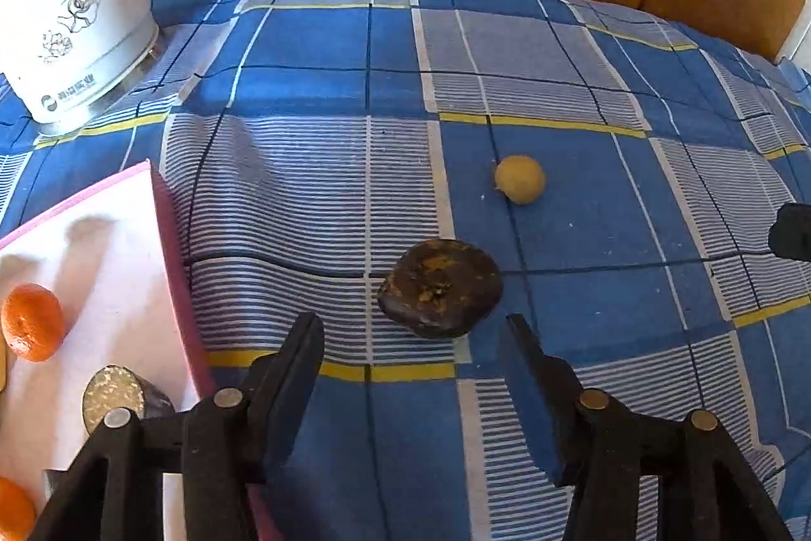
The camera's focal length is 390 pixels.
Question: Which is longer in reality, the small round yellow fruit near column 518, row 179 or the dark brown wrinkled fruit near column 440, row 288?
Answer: the dark brown wrinkled fruit

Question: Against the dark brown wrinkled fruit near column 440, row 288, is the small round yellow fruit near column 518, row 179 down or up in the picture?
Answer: up

